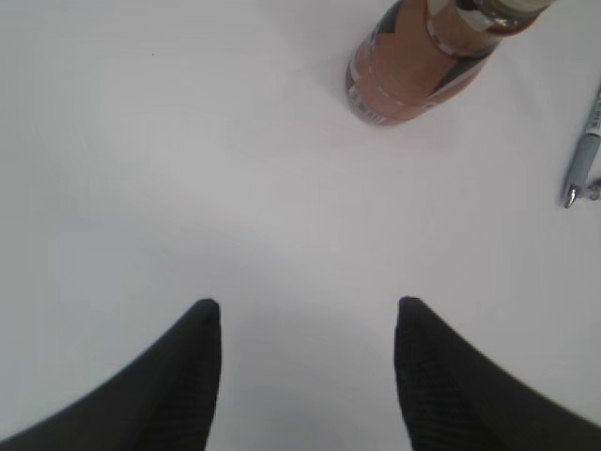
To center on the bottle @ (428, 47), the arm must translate right.
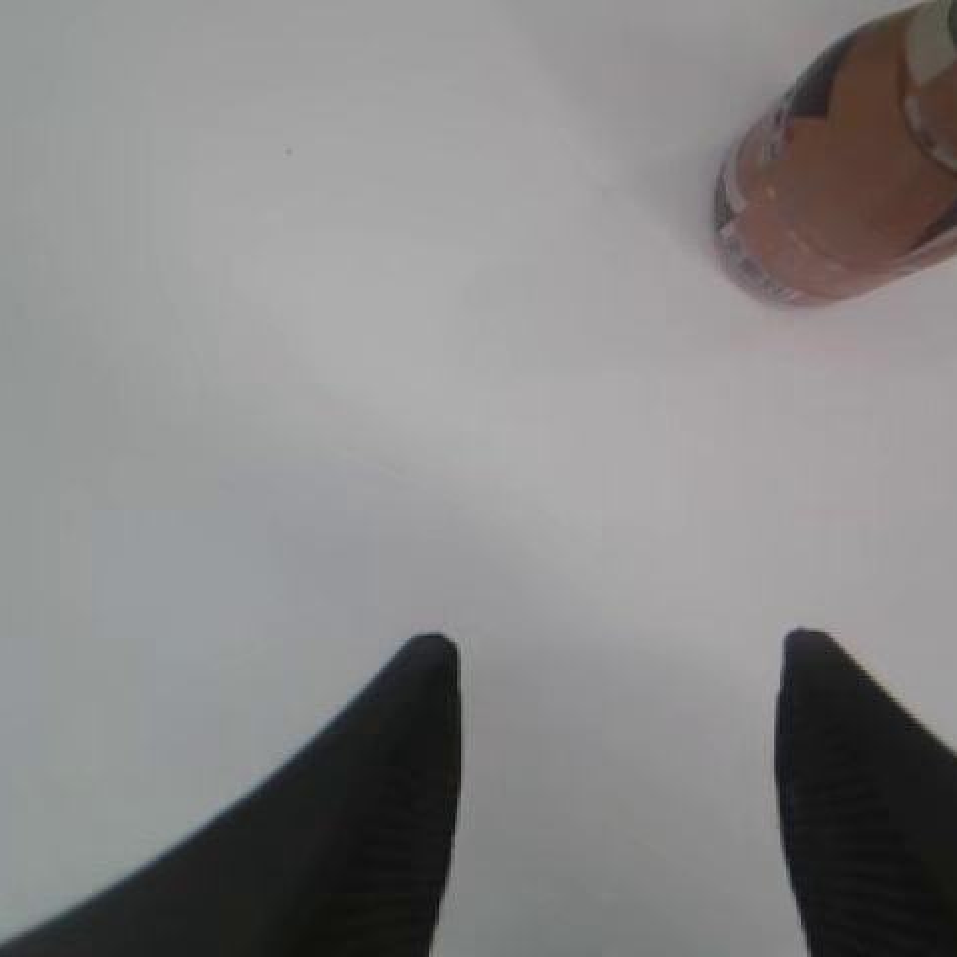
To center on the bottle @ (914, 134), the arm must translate right.
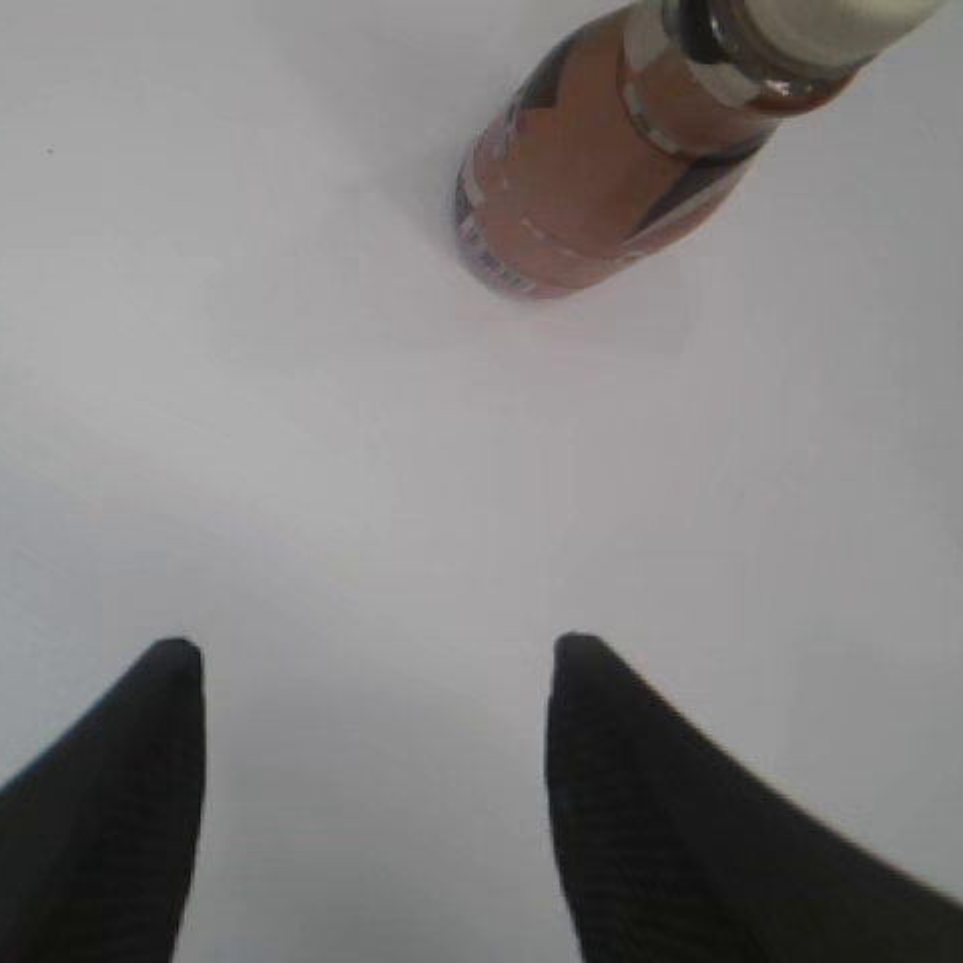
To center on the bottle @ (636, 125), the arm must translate right.
